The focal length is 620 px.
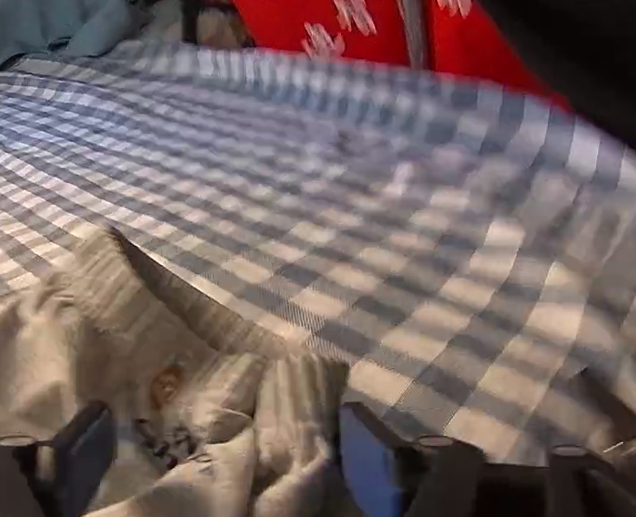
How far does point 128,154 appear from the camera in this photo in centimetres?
51.0

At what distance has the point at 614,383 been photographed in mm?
248

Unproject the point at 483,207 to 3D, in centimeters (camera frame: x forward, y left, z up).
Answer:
(38.4, -10.7, 3.2)

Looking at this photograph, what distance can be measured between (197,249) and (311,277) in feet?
0.237

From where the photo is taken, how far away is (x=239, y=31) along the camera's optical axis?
971 mm

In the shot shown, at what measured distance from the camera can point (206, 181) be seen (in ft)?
1.466

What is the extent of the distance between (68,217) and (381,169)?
0.755 ft

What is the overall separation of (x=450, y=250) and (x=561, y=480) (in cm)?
26.0

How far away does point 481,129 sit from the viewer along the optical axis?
52.2 cm

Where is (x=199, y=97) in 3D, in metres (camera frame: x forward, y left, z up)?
(0.662, 0.130, 0.182)

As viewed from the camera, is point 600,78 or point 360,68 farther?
point 360,68

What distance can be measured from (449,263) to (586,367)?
100 millimetres

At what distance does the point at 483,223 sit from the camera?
36.2 centimetres

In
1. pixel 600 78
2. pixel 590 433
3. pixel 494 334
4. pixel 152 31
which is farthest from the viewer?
pixel 152 31

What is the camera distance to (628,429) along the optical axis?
0.751ft

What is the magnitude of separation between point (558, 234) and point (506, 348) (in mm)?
130

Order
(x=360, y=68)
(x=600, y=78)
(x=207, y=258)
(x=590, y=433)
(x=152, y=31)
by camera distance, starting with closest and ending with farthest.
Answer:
(x=590, y=433) < (x=207, y=258) < (x=600, y=78) < (x=360, y=68) < (x=152, y=31)

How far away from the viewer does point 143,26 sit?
97.7 cm

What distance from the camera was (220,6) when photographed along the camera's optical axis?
1.012 metres

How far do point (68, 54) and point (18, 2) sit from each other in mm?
250

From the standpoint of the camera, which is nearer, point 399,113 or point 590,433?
point 590,433

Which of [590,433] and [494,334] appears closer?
[590,433]

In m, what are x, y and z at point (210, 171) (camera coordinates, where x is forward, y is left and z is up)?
(0.462, 0.082, 0.067)
